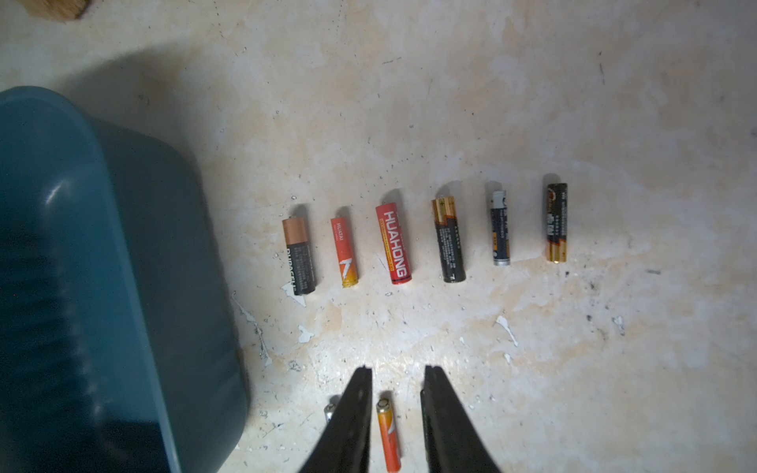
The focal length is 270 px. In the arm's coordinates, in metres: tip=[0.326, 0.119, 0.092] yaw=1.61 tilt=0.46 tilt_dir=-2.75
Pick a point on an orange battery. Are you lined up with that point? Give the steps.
Orange battery: at (348, 268)
Spot straight below the gripper: (414, 310)
Error right in the picture ≈ -0.043 m
Error up in the picture ≈ 0.027 m
Picture right, in the arm's axes = (cos(yaw), sin(yaw)) = (cos(1.61), sin(1.61)) = (-0.039, 0.999)
Picture up, in the arm's axes = (-sin(yaw), cos(yaw)) = (-0.999, -0.039)
Move = error right × picture right + error up × picture up = -0.043 × (-0.039, 0.999) + 0.027 × (-0.999, -0.039) = (-0.025, -0.044) m
New position = tip + move = (0.326, 0.119) + (-0.025, -0.044) = (0.301, 0.075) m
Distance to move = √((-0.025)² + (-0.044)²) = 0.051 m
Lined up (within 0.02 m)? 0.051 ≥ 0.02, so no
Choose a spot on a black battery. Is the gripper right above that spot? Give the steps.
Black battery: at (445, 215)
Spot straight below the gripper: (414, 310)
Error right in the picture ≈ 0.018 m
Error up in the picture ≈ 0.058 m
Picture right, in the arm's axes = (cos(yaw), sin(yaw)) = (cos(1.61), sin(1.61)) = (-0.039, 0.999)
Picture up, in the arm's axes = (-sin(yaw), cos(yaw)) = (-0.999, -0.039)
Move = error right × picture right + error up × picture up = 0.018 × (-0.039, 0.999) + 0.058 × (-0.999, -0.039) = (-0.059, 0.016) m
New position = tip + move = (0.326, 0.119) + (-0.059, 0.016) = (0.267, 0.135) m
Distance to move = √((-0.059)² + 0.016²) = 0.061 m
Lined up (within 0.02 m)? 0.061 ≥ 0.02, so no
